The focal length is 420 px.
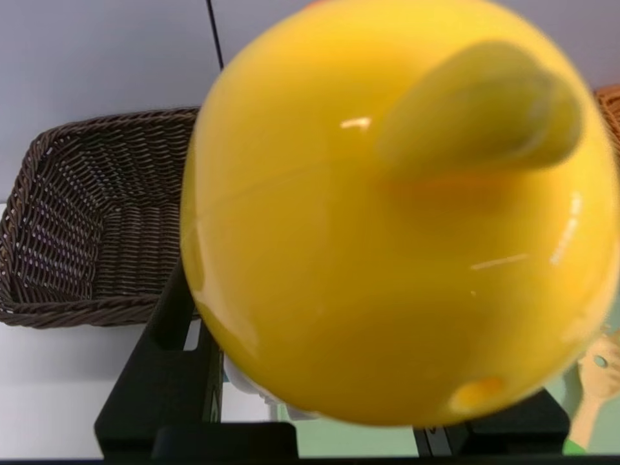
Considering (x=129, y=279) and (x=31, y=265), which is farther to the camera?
(x=129, y=279)

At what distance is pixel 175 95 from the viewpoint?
369 millimetres

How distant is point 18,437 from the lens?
0.31 meters

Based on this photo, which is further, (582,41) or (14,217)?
(582,41)

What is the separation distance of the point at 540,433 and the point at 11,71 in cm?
43.3

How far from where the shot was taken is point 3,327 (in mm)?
370

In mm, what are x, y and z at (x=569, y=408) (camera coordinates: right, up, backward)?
(191, -131, -326)

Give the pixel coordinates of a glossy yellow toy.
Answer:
(405, 213)

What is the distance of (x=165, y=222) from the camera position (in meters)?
0.42

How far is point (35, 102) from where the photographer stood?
14.20 inches

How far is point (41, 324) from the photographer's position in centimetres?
26.3

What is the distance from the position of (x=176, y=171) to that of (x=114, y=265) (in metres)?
0.11

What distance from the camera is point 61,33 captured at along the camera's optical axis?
0.31m

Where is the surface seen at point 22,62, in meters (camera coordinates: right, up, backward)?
(-0.245, 0.145, -0.330)

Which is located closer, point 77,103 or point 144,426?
point 144,426

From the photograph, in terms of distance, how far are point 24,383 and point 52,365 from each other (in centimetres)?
2.6

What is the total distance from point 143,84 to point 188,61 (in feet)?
0.16

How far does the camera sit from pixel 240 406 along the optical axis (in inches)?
12.96
